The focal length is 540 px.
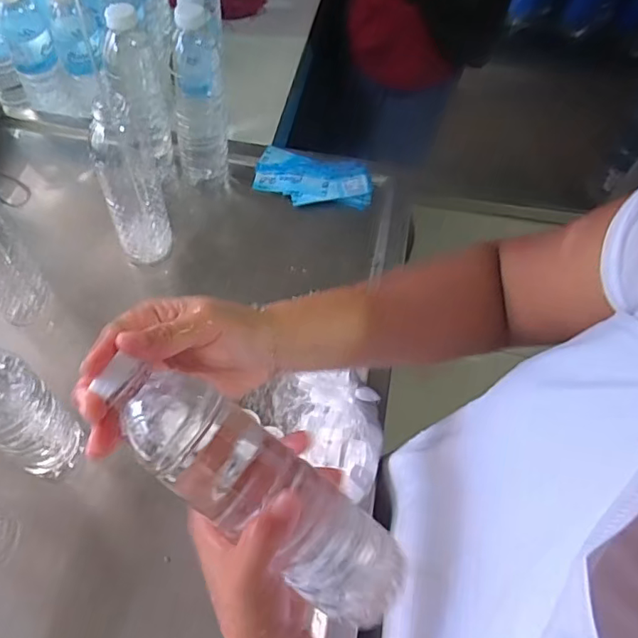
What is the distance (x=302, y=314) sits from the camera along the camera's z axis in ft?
1.24

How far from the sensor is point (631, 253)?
307 millimetres

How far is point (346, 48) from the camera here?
3.318 ft

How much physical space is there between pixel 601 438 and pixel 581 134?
5.992 feet

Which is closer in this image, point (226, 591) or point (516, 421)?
point (226, 591)

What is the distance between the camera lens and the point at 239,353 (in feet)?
1.10

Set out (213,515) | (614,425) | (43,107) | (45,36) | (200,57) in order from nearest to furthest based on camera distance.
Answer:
1. (614,425)
2. (213,515)
3. (200,57)
4. (45,36)
5. (43,107)

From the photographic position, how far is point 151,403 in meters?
0.28

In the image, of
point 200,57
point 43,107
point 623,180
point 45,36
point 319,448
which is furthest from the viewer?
point 623,180

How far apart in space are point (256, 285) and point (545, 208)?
5.111 feet

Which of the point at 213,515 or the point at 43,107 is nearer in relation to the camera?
the point at 213,515

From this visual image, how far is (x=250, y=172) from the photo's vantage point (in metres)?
0.73

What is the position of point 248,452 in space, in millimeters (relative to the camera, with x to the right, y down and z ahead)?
(-43, 77, 308)

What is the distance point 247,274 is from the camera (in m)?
0.62

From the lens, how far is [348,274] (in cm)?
64.6

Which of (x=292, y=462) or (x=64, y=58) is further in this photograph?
(x=64, y=58)

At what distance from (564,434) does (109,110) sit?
0.44 meters

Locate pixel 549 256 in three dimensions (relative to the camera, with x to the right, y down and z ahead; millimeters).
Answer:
(149, -40, 379)

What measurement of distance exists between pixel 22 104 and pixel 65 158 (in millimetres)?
91

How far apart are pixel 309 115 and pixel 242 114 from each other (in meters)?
0.17

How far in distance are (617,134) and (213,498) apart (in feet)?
6.38

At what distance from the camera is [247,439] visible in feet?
1.01

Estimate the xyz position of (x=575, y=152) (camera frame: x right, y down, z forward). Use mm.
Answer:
(804, -529, 1862)
